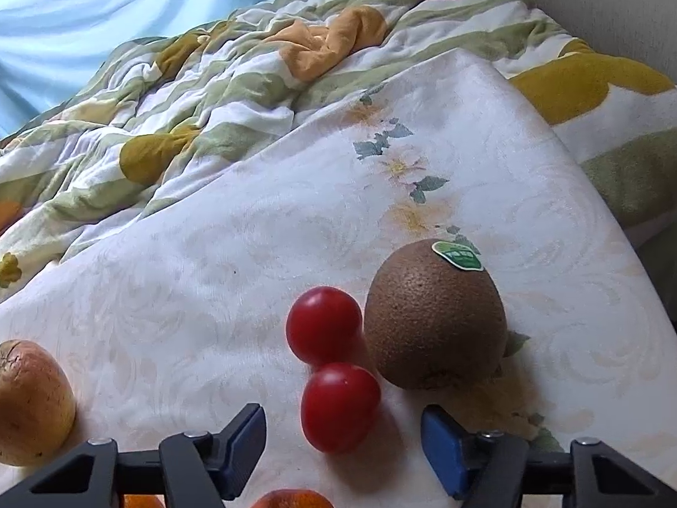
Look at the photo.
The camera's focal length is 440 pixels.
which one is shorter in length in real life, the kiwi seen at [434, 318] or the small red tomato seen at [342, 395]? the small red tomato
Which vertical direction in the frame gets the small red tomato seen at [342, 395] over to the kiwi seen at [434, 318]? up
